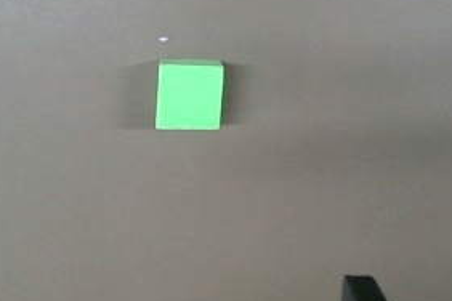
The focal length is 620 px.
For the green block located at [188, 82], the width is 6 cm.
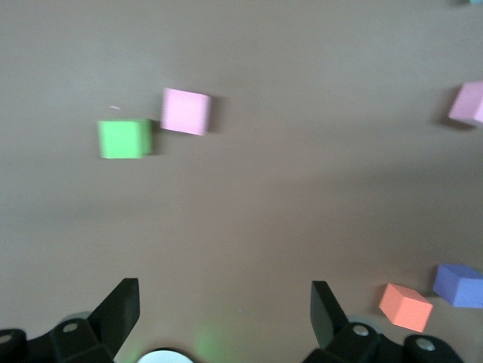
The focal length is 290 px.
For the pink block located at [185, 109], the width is 7 cm.
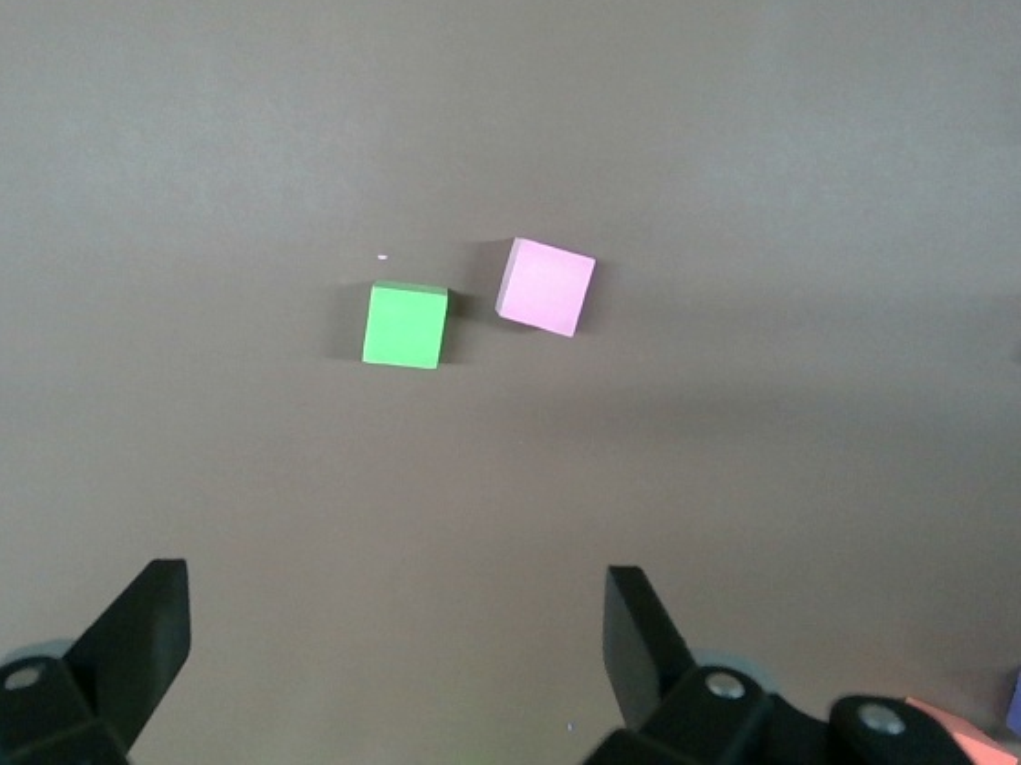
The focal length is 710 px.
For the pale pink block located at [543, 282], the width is 6 cm.
